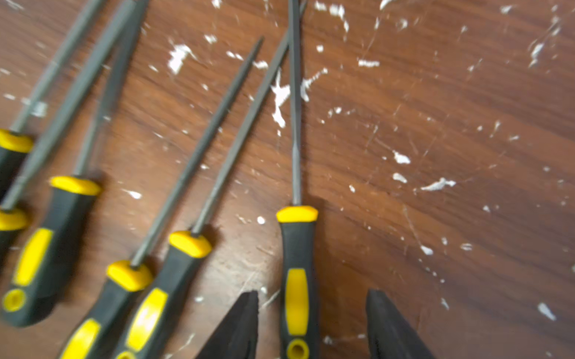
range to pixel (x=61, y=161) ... 13.6 centimeters
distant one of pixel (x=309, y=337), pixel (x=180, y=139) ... pixel (x=180, y=139)
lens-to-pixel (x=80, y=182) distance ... 12.2 centimeters
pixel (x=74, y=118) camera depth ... 13.6 centimeters
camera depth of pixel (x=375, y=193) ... 11.1 centimeters
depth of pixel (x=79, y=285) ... 13.0 centimeters
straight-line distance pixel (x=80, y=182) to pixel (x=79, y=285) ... 4.8 centimeters
